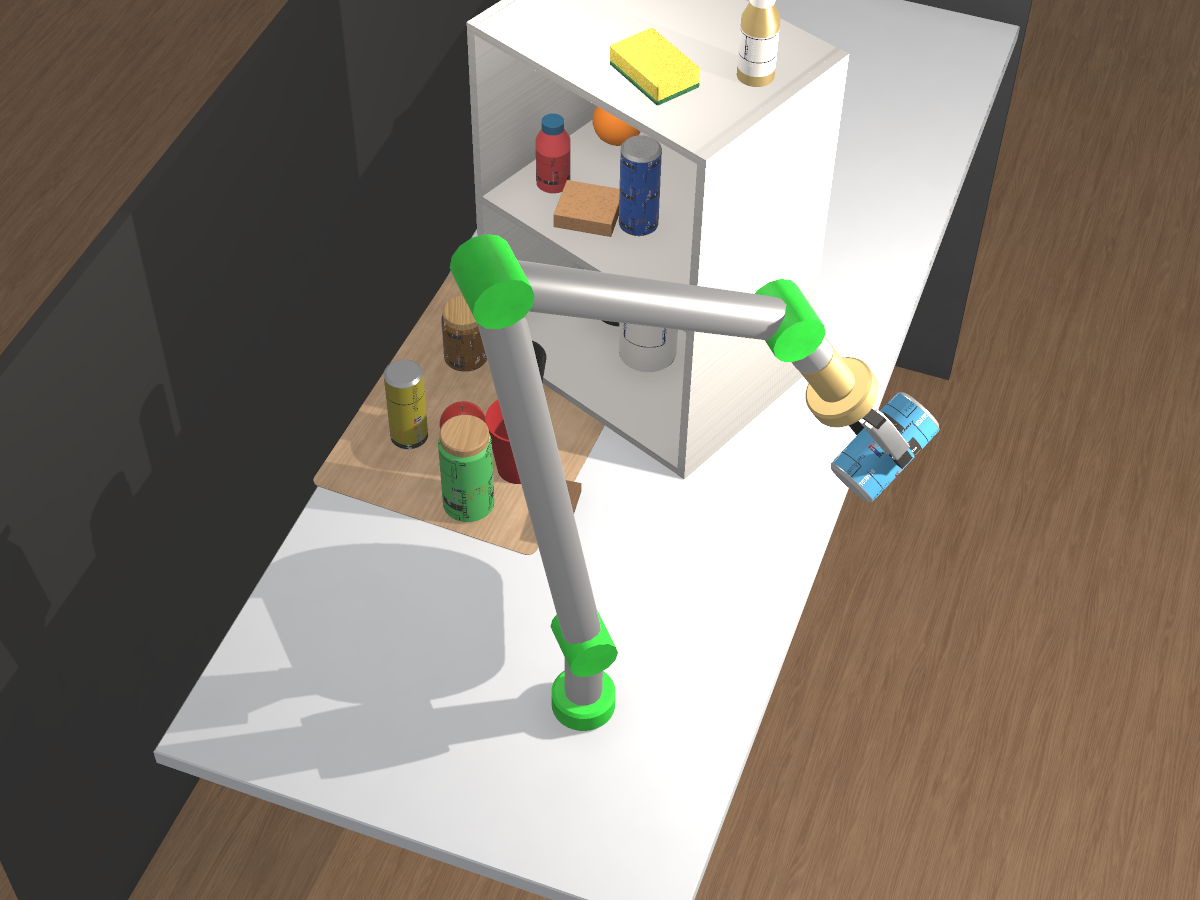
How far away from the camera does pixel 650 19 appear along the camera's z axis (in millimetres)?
2364

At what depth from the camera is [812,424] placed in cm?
268.7

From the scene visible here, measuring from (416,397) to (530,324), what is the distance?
290 mm

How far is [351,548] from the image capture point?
99.66 inches

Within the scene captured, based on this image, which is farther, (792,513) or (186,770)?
(792,513)

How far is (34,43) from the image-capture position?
15.437ft

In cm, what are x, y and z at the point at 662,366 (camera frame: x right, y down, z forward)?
(9.0, -12.0, 272.2)

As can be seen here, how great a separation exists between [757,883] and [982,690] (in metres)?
0.586

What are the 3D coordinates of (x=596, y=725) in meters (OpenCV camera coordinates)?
(-0.004, 0.340, 2.339)

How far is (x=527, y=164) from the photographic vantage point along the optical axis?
2603mm

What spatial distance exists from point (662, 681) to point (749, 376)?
1.515 feet

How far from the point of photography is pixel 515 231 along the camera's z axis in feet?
8.756

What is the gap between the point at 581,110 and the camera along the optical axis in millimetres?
2635

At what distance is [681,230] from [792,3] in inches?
39.01

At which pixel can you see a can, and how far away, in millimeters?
(406, 404), 2571 millimeters

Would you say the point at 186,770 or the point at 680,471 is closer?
the point at 186,770

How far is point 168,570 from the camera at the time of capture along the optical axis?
2970 millimetres
